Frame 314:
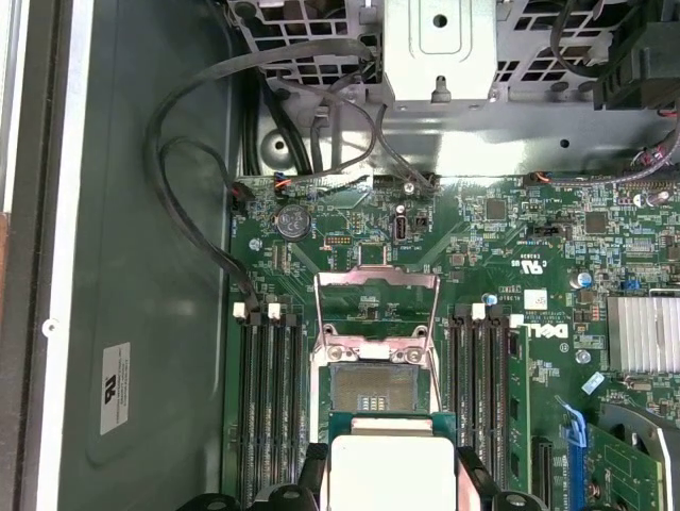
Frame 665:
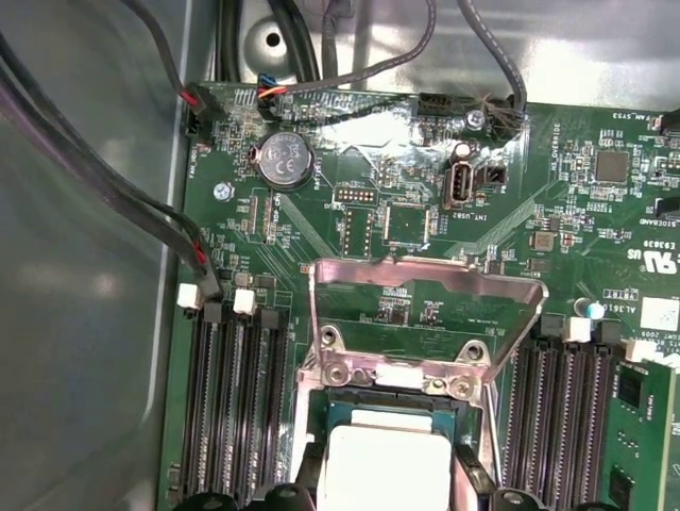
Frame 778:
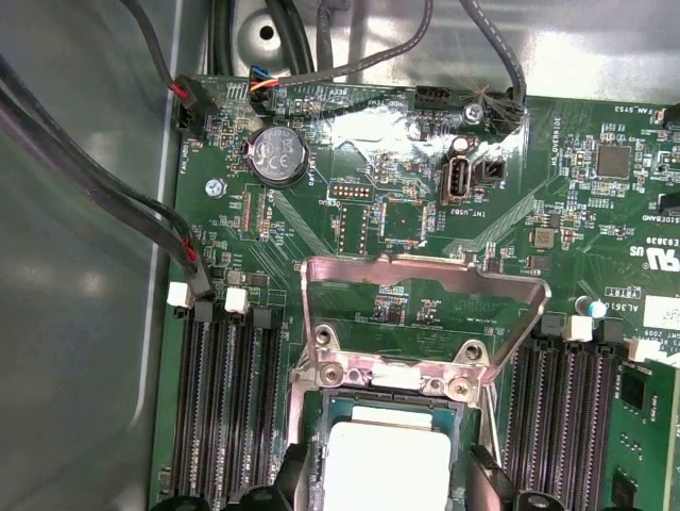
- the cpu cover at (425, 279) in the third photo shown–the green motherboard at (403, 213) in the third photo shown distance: 2.6 centimetres.
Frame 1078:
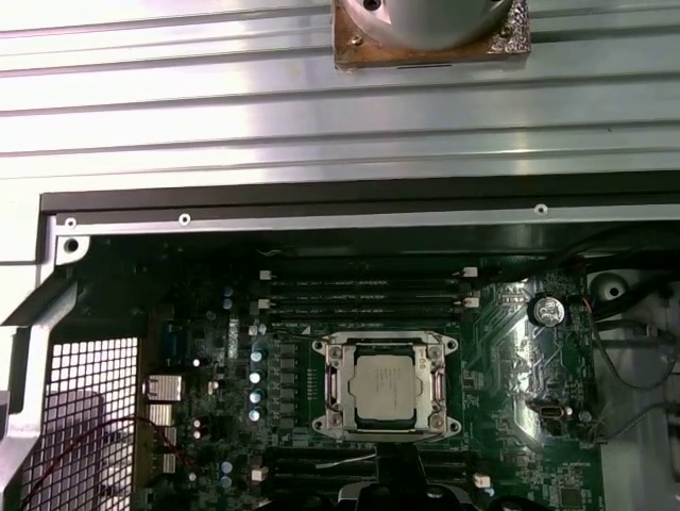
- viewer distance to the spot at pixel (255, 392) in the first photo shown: 25.2 centimetres.
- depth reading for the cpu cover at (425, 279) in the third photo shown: 15.6 centimetres.
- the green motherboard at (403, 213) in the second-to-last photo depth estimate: 15.6 centimetres.
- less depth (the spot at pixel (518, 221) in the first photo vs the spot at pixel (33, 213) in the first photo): The spot at pixel (33, 213) in the first photo.
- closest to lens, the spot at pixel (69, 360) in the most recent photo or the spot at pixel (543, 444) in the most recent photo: The spot at pixel (69, 360) in the most recent photo.
